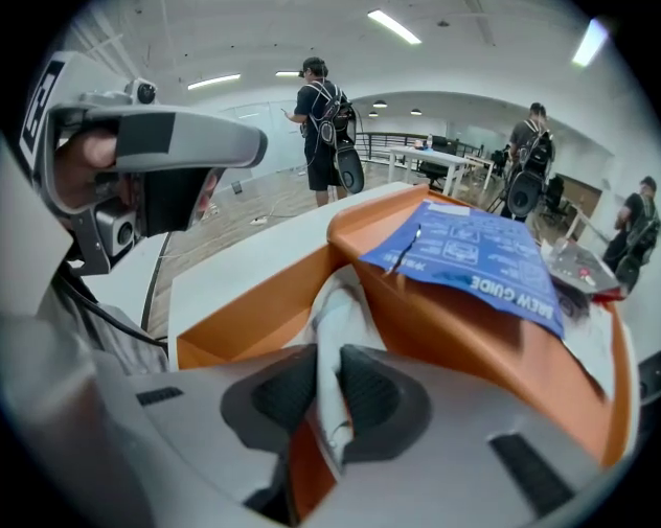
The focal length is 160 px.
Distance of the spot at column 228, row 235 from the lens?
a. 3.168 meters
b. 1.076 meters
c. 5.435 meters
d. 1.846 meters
d
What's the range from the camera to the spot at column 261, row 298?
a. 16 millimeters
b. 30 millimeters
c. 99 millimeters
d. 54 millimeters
c
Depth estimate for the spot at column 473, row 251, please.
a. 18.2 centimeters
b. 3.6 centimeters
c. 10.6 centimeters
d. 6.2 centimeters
d
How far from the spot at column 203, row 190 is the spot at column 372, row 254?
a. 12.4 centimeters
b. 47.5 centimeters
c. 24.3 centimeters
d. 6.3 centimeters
a
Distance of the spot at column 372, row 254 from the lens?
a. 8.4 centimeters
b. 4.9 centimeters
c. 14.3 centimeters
a
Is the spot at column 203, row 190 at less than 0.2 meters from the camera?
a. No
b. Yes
b
